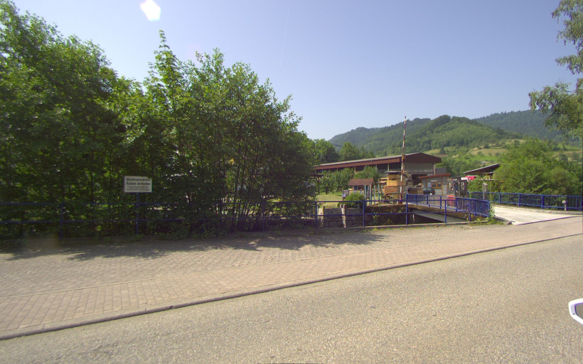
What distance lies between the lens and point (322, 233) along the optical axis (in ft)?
33.4

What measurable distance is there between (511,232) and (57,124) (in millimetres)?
14487

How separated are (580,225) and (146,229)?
17.1 m

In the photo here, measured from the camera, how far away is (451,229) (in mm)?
11171

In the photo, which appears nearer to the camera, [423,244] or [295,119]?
[423,244]

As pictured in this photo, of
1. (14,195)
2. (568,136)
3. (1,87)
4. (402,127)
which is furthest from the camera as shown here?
(402,127)

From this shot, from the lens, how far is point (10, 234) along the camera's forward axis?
28.3ft

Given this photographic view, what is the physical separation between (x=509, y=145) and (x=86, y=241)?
42.7m

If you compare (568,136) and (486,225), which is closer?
(486,225)

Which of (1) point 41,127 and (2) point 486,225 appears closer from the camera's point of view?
(1) point 41,127

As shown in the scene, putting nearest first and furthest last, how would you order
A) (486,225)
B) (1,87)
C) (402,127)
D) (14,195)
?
(1,87) < (14,195) < (486,225) < (402,127)

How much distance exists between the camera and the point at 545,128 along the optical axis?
2193cm

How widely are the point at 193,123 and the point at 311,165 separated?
402 centimetres

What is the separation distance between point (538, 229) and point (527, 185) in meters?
30.1

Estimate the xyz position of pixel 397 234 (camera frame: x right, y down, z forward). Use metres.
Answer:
(3.44, 1.61, 9.95)

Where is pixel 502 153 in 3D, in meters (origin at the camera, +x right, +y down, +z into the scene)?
(25.70, -3.61, 36.70)

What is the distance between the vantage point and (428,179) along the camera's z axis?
5319cm

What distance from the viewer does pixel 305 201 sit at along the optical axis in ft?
36.8

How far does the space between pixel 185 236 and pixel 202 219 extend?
0.92 meters

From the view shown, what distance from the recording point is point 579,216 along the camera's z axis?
1620 centimetres

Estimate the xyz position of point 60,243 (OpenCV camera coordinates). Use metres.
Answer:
(-6.50, 1.58, 8.34)

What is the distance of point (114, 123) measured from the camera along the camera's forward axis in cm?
944

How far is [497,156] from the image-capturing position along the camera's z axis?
3688 centimetres
